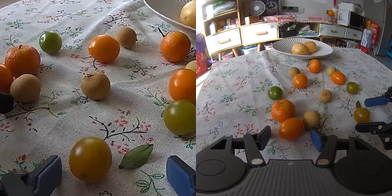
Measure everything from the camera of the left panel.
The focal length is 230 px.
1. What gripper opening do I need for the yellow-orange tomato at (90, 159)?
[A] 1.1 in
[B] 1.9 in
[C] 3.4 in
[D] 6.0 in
[A] 1.1 in
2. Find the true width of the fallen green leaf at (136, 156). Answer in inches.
0.6 in.
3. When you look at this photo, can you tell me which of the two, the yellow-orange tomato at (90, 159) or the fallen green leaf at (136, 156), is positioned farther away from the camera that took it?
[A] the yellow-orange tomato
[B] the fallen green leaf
[B] the fallen green leaf
